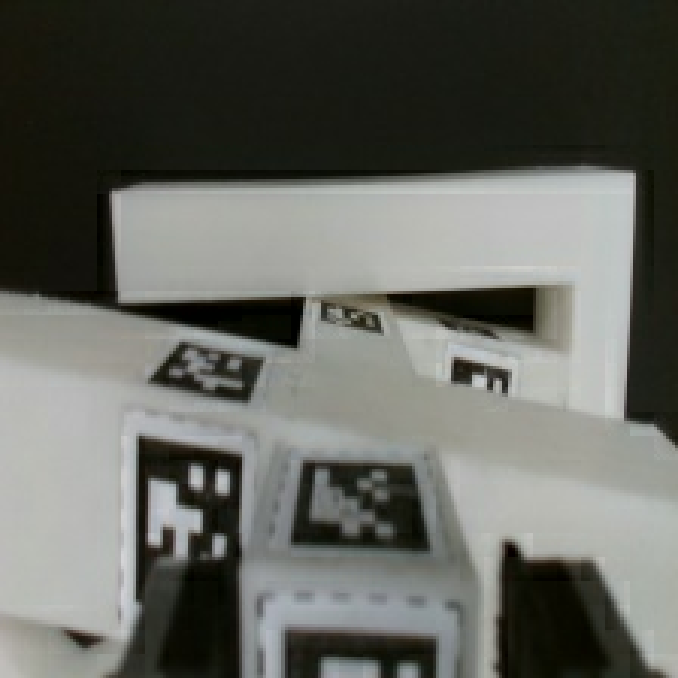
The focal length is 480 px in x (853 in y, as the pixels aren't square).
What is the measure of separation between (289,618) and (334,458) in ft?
0.07

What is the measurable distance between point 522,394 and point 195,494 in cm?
11.7

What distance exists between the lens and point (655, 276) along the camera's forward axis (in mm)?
188

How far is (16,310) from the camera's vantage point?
0.11m

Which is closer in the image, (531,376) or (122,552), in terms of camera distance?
(122,552)

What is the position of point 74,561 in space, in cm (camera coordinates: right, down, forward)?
(-5.4, 2.5, 9.5)

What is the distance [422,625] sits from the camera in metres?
0.06

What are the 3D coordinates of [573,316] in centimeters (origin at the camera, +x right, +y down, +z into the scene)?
(7.7, -0.3, 16.2)

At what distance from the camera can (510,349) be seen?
6.60 inches

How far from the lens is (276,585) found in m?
0.06

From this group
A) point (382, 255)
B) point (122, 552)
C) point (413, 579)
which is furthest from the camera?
point (382, 255)

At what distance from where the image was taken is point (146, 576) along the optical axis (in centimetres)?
9.6

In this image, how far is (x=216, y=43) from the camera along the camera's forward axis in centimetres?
17.5

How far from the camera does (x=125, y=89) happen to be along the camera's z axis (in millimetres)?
176

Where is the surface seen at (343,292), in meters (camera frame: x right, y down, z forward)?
(0.000, -0.008, 0.162)

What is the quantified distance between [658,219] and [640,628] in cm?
12.2

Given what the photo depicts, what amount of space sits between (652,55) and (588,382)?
76mm

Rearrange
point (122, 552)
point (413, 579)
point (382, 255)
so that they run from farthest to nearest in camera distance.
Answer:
point (382, 255) > point (122, 552) > point (413, 579)

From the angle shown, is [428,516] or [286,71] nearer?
[428,516]

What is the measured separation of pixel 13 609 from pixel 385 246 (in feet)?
0.37

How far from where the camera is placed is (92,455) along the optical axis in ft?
0.30

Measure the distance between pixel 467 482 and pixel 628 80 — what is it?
137 mm

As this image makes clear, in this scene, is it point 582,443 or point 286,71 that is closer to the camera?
point 582,443
